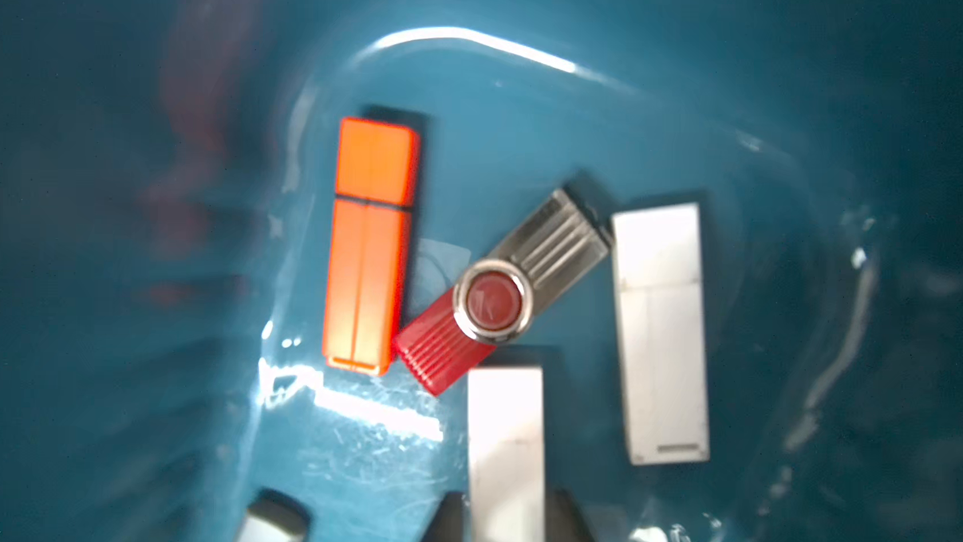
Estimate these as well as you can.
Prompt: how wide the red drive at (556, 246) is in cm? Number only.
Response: 1.8

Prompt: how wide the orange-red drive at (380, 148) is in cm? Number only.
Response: 1.7

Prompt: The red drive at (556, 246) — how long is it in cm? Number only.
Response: 5.2

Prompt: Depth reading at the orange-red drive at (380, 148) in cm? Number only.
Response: 8.5

